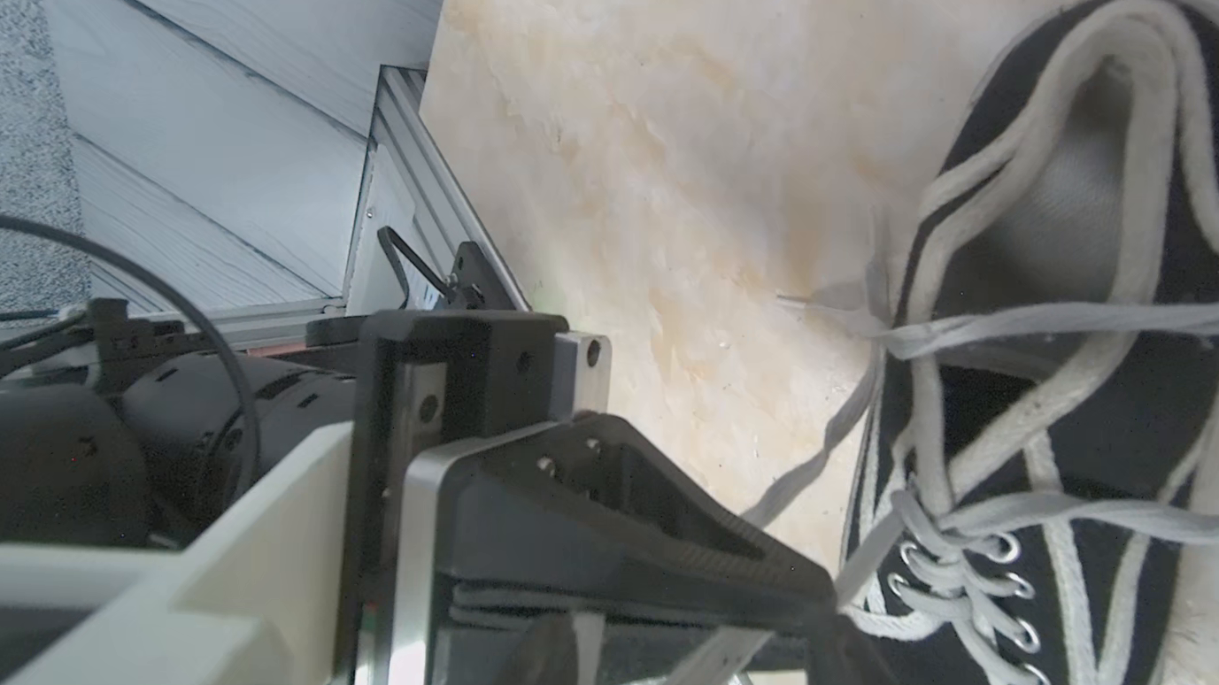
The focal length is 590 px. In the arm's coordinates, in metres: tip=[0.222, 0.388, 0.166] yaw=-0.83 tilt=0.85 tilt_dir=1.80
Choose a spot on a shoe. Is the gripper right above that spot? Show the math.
Shoe: at (1121, 183)
Where the gripper would land: (906, 485)
Error right in the image ≈ 0.038 m
Error up in the image ≈ 0.068 m
Image right, in the arm's axes = (cos(yaw), sin(yaw)) = (cos(-0.83), sin(-0.83)) = (0.675, -0.738)
Image up, in the arm's axes = (-sin(yaw), cos(yaw)) = (0.738, 0.675)
Move = error right · image right + error up · image up = 0.038 · (0.675, -0.738) + 0.068 · (0.738, 0.675) = (0.076, 0.018) m
Goal = tip + move = (0.222, 0.388) + (0.076, 0.018) = (0.298, 0.406) m
Distance to move = √(0.076² + 0.018²) = 0.078 m
Lined up (within 0.02 m)? 0.078 ≥ 0.02, so no
